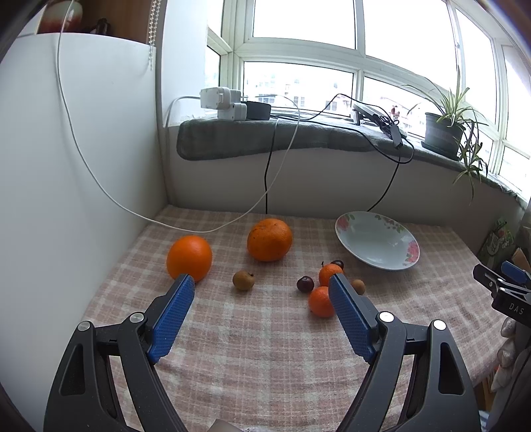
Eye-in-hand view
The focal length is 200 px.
Since the small tangerine seen at (319, 300) won't move, the large orange seen at (189, 257) must go to the right in the image to meet it.
The dark cherry seen at (305, 284), compared to the large orange seen at (189, 257), appears on the right side in the image.
